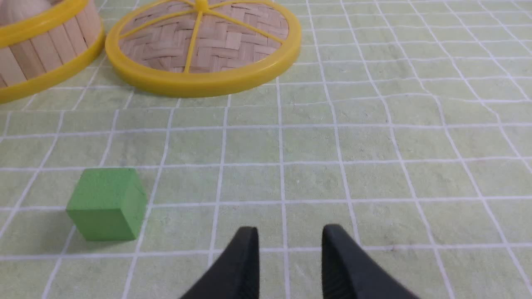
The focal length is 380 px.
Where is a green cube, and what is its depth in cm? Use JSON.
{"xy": [106, 208], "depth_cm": 22.6}
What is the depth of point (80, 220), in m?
0.23
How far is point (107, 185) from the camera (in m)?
0.24
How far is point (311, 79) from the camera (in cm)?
38.5
